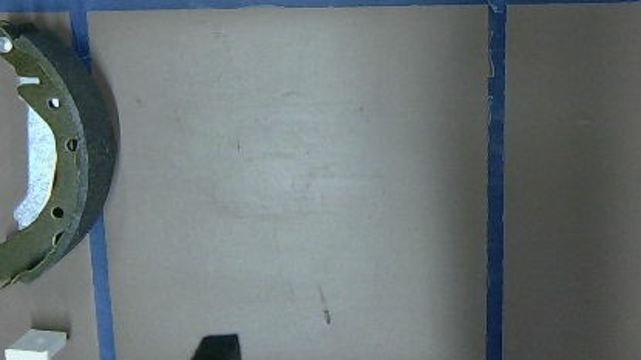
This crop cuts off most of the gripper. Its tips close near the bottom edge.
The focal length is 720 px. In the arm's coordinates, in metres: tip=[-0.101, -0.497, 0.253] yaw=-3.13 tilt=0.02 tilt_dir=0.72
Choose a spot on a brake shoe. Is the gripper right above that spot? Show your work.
Brake shoe: at (82, 156)
Going straight down, the gripper lands at: (431, 130)
Error right in the picture ≈ -0.194 m
Error up in the picture ≈ -0.007 m
Picture right, in the arm's axes = (cos(yaw), sin(yaw)) = (cos(-3.13), sin(-3.13)) = (-1.000, -0.012)
Picture up, in the arm's axes = (-sin(yaw), cos(yaw)) = (0.012, -1.000)
Move = error right × picture right + error up × picture up = -0.194 × (-1.000, -0.012) + (-0.007) × (0.012, -1.000) = (0.194, 0.009) m
Goal = tip + move = (-0.101, -0.497) + (0.194, 0.009) = (0.093, -0.488) m
Distance to move = √(0.194² + 0.009²) = 0.194 m
Lined up (within 0.02 m)? 0.194 ≥ 0.02, so no
